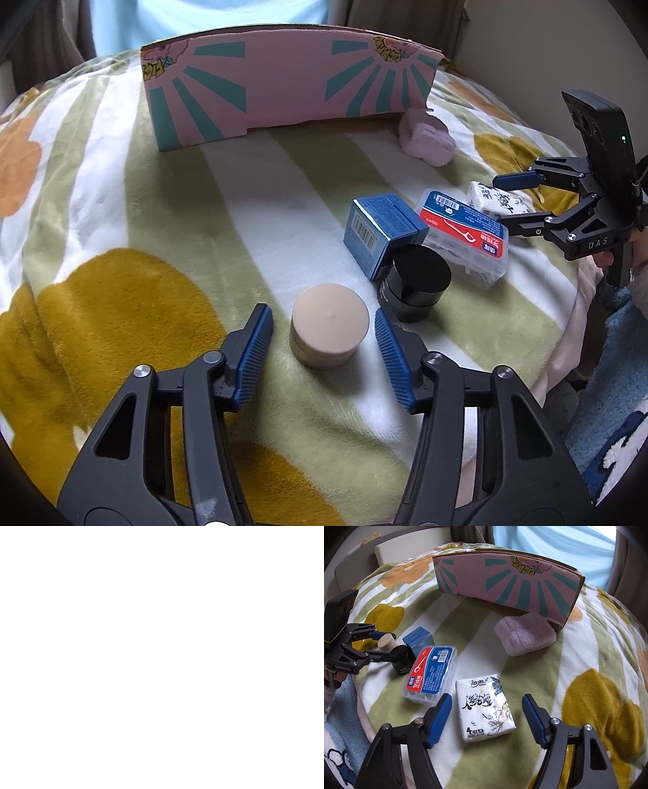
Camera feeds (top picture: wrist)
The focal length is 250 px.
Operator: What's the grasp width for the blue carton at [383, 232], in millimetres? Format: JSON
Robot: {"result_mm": 47}
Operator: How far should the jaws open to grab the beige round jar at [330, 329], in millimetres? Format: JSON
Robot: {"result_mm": 31}
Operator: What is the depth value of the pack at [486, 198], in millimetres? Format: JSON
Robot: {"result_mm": 181}
